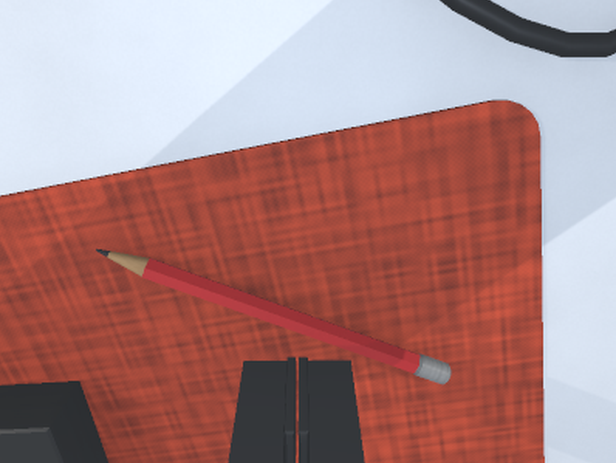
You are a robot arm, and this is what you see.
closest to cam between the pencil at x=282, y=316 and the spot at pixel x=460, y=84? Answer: spot at pixel x=460, y=84
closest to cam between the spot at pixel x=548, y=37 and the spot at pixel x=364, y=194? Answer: spot at pixel x=548, y=37
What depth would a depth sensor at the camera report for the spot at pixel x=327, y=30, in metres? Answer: 0.120
